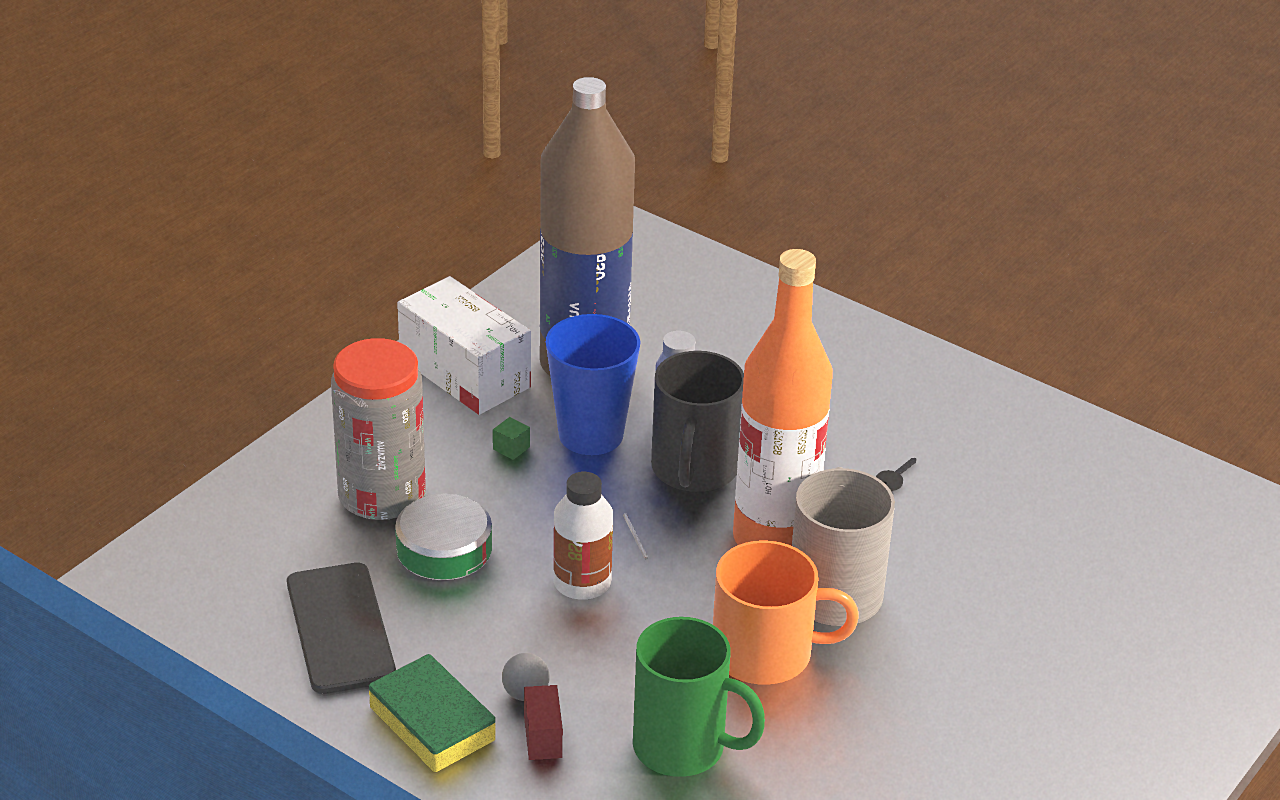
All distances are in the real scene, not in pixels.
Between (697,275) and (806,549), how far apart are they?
1.712 feet

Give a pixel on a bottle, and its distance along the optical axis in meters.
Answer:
[585,215], 2.218 meters

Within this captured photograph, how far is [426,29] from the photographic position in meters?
4.326

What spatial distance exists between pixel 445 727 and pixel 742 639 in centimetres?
25.8

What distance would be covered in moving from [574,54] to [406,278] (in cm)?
74.6

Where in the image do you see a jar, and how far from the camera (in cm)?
(378,428), 210.2 cm

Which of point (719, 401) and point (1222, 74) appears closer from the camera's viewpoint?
point (719, 401)

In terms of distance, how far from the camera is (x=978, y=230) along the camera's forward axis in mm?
3863

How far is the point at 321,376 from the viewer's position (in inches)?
138.12

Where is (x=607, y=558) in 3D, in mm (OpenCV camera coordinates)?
(-28, 138, 2085)

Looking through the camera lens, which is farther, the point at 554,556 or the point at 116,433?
the point at 116,433

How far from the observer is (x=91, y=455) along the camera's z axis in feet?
10.992

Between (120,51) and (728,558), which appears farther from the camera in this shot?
(120,51)

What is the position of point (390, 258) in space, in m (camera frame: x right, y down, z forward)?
(-0.390, -0.221, 3.752)

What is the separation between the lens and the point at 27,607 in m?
1.326

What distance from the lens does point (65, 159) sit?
12.959 ft

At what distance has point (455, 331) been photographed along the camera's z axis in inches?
90.01

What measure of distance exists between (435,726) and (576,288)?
0.508 m

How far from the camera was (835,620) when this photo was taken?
207.8cm
